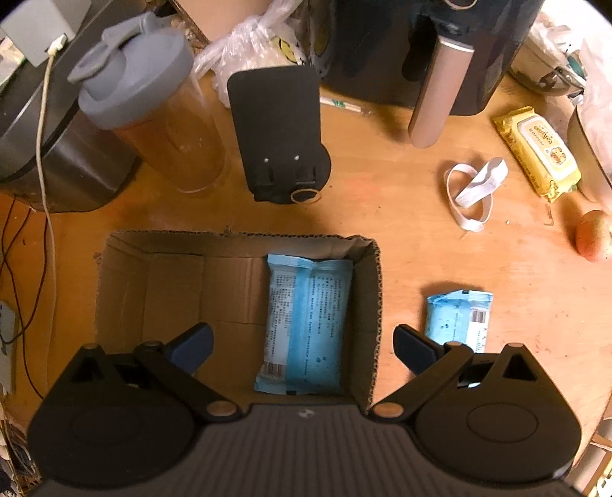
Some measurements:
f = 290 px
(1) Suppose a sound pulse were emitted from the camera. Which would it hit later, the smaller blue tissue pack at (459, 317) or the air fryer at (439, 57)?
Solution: the smaller blue tissue pack
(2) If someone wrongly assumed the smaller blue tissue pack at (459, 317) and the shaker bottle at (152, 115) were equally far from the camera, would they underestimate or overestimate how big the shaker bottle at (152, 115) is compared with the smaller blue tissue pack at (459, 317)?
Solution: overestimate
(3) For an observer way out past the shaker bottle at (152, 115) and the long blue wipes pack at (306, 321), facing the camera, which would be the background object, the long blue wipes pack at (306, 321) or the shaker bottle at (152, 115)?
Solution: the shaker bottle
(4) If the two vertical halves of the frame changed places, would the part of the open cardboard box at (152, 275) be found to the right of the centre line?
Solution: yes
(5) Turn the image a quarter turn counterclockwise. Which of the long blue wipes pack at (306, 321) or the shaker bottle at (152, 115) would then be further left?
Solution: the shaker bottle
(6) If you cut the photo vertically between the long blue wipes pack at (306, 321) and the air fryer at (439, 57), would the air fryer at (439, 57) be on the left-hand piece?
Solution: no
